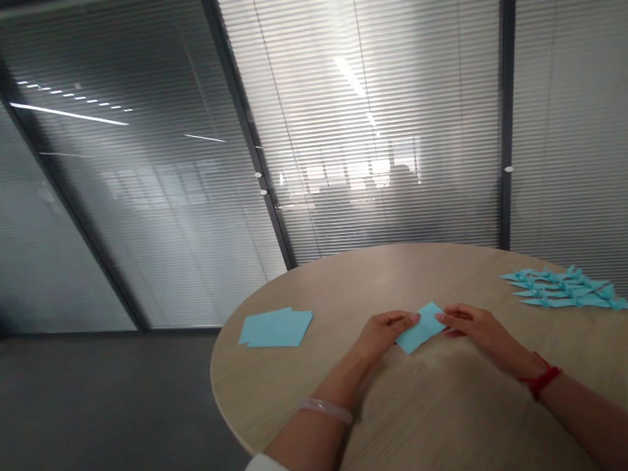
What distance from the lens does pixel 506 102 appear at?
82.5 cm

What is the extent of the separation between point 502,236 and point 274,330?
1118 mm

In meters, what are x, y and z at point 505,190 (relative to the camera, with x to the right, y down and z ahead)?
(0.843, -0.268, 0.968)

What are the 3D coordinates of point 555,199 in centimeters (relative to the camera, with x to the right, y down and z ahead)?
(109.7, -21.8, 94.8)

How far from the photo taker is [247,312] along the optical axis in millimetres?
670

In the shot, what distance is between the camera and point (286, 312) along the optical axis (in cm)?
62.7

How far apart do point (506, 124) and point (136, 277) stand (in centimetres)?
246.0

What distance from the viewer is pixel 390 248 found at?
99.8cm

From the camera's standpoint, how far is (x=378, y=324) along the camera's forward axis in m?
0.39

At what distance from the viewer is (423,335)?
1.258ft

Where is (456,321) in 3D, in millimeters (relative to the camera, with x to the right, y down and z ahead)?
(211, 171, 352)

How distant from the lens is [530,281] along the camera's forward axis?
1.666 feet

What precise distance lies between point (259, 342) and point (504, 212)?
1.13 meters

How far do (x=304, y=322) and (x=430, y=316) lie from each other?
0.28 m

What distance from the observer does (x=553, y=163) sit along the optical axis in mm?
912

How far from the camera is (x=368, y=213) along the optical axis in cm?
233.2
